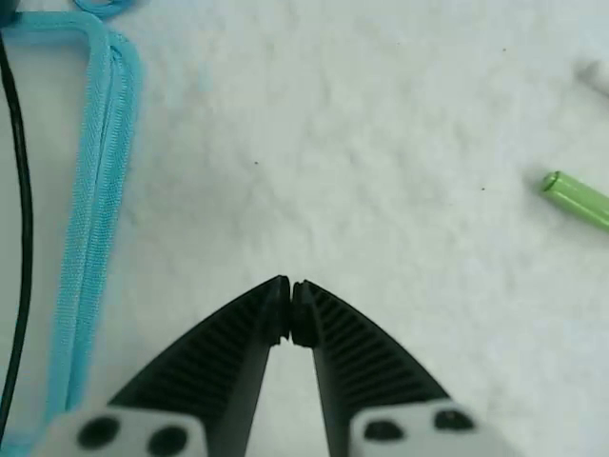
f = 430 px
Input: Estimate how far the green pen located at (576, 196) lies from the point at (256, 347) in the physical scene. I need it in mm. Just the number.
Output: 149
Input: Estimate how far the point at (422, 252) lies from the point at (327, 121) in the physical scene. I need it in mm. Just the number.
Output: 76
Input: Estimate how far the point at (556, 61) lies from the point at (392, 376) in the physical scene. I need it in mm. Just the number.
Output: 170
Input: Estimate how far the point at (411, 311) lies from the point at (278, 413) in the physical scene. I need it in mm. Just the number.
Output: 83
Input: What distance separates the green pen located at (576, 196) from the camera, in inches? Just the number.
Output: 7.1
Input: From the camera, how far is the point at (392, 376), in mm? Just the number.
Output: 92
